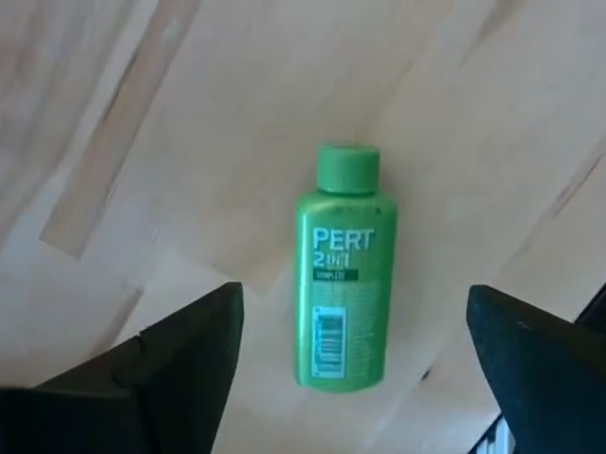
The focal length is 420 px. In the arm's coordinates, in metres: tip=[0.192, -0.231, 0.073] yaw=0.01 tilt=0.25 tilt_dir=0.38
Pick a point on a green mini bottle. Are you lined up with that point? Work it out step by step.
Green mini bottle: at (341, 271)
Where the gripper would land: (318, 259)
Error right in the image ≈ 0.008 m
Error up in the image ≈ -0.005 m
Image right, in the arm's axes = (cos(yaw), sin(yaw)) = (cos(0.01), sin(0.01)) = (1.000, 0.010)
Image up, in the arm's axes = (-sin(yaw), cos(yaw)) = (-0.010, 1.000)
Move = error right × image right + error up × image up = 0.008 × (1.000, 0.010) + (-0.005) × (-0.010, 1.000) = (0.008, -0.005) m
Goal = tip + move = (0.192, -0.231) + (0.008, -0.005) = (0.200, -0.236) m
Distance to move = √(0.008² + (-0.005)²) = 0.009 m
Lined up (within 0.02 m)? 0.009 < 0.02, so yes
